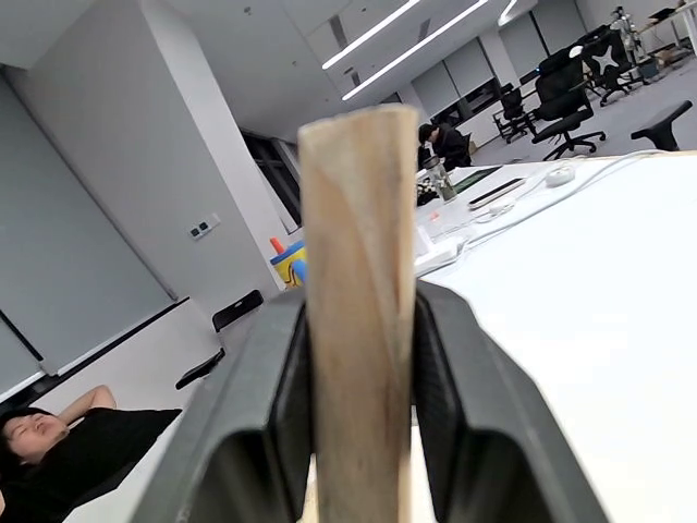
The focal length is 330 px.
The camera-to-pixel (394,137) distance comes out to 6 cm.
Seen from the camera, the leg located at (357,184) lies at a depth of 7 cm.
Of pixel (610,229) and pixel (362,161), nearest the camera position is pixel (362,161).
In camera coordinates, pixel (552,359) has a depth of 30 cm.
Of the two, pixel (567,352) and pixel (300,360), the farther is pixel (567,352).
